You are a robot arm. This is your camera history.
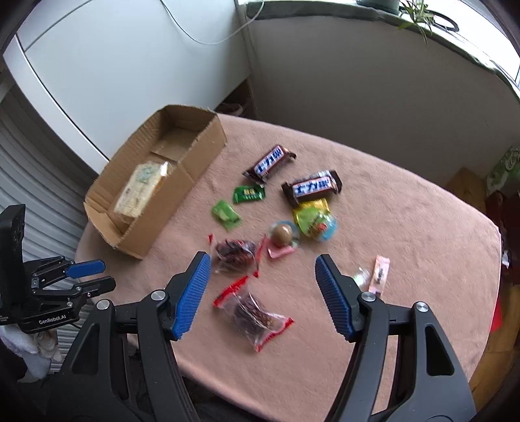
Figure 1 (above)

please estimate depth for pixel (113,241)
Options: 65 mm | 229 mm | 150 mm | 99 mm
229 mm
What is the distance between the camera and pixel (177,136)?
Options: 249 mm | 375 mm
375 mm
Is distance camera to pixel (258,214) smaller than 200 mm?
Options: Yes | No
No
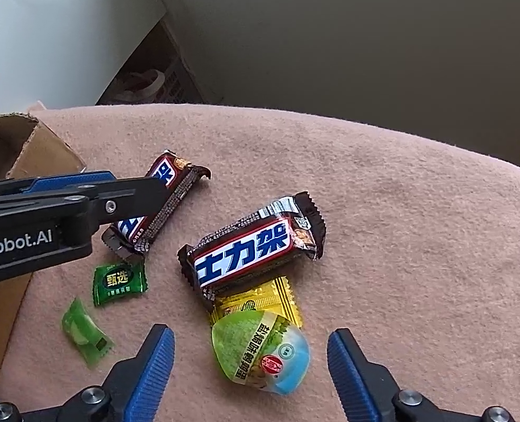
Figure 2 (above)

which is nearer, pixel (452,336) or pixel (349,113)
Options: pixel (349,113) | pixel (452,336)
pixel (452,336)
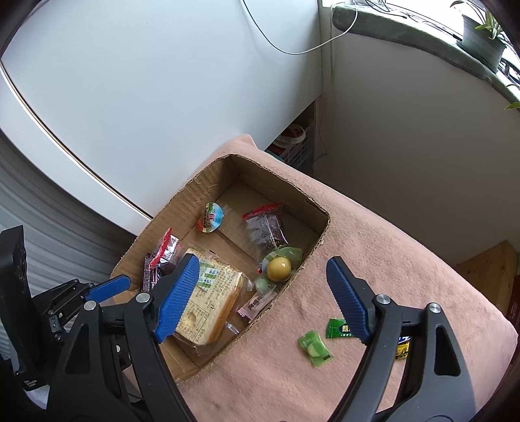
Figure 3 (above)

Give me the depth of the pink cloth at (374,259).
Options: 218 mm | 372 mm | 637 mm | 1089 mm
218 mm
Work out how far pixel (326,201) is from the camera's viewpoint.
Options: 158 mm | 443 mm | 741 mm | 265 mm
265 mm
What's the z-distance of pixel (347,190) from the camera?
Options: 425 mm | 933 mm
933 mm
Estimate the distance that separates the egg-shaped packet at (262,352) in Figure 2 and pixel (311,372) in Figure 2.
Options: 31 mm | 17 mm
31 mm
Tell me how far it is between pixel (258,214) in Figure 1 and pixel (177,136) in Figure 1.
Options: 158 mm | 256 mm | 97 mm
256 mm
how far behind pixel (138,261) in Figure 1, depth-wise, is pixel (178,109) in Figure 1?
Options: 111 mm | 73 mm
73 mm
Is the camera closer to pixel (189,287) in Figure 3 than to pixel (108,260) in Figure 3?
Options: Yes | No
Yes
